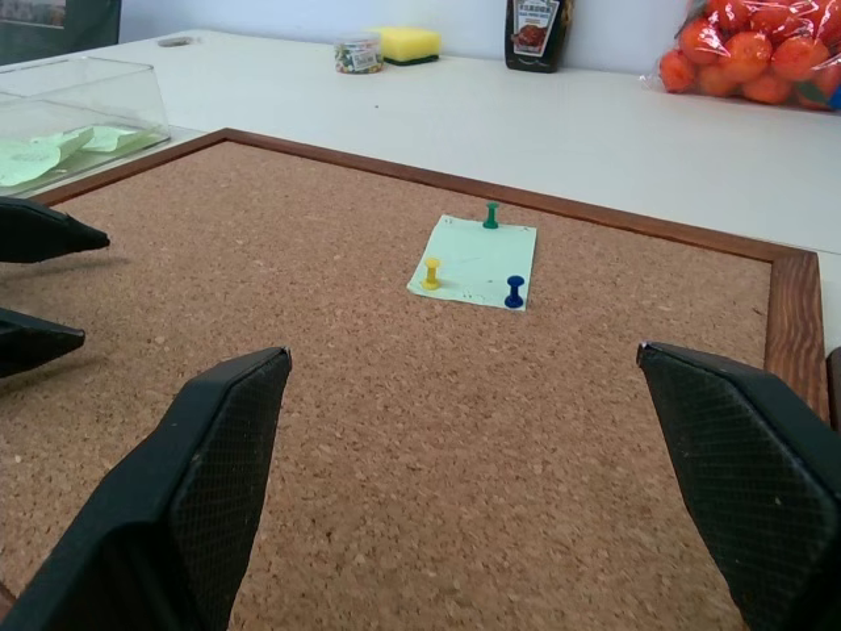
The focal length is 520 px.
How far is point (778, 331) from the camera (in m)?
0.202
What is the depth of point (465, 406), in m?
0.168
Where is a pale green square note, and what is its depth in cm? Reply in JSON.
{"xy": [476, 260], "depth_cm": 24.4}
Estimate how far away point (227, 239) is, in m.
0.265
